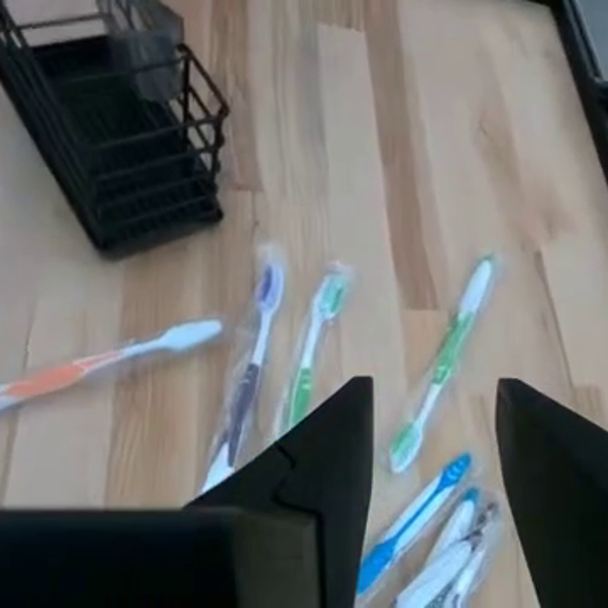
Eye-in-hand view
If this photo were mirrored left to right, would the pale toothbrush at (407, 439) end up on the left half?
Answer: yes
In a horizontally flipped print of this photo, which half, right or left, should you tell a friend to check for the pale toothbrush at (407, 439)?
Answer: left
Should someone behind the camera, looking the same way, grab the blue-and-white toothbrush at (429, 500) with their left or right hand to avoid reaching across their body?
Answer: right
